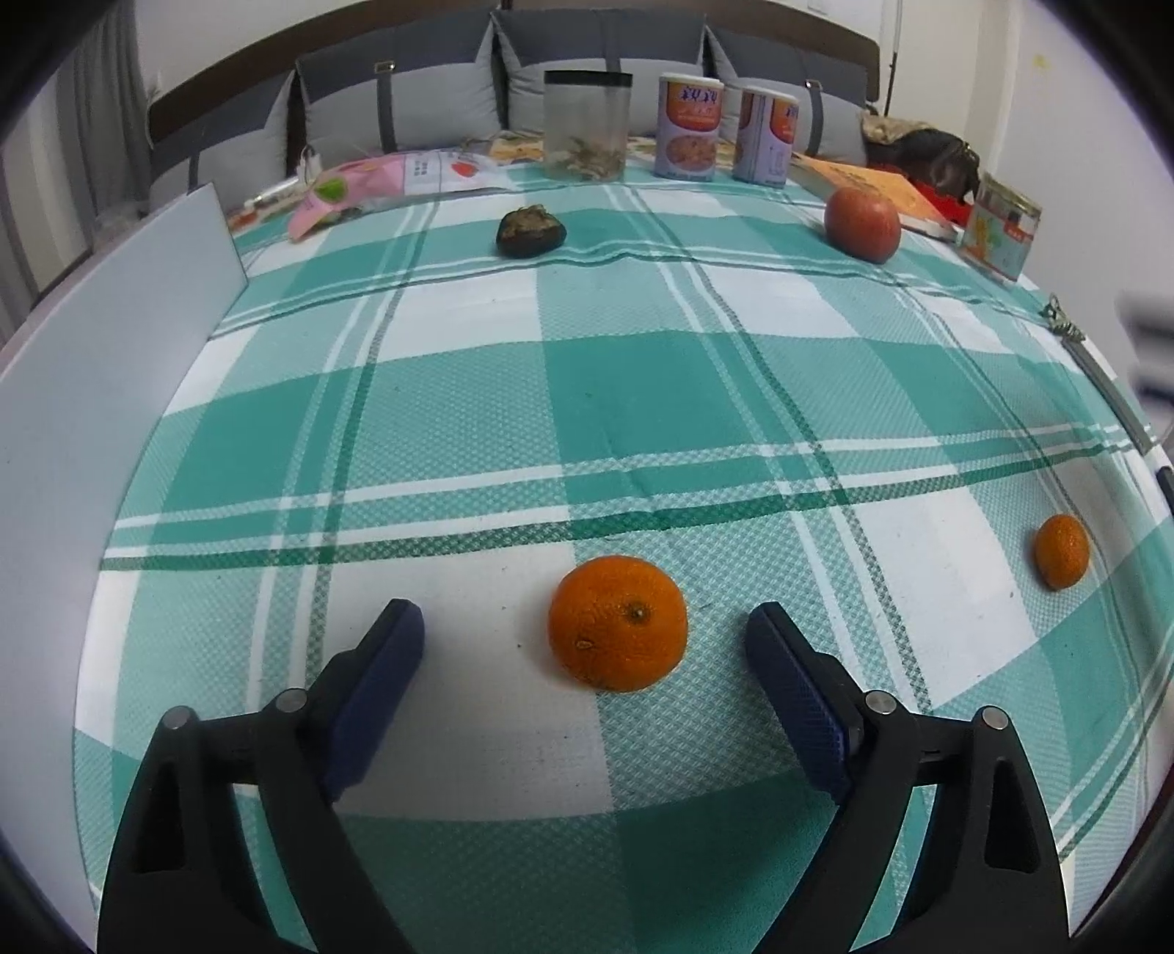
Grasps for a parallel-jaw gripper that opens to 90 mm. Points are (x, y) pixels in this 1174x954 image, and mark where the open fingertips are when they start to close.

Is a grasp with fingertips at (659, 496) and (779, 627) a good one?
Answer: No

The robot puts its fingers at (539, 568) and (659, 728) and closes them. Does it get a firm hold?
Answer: Yes

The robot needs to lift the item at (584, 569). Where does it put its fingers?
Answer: [[510, 610], [721, 647]]

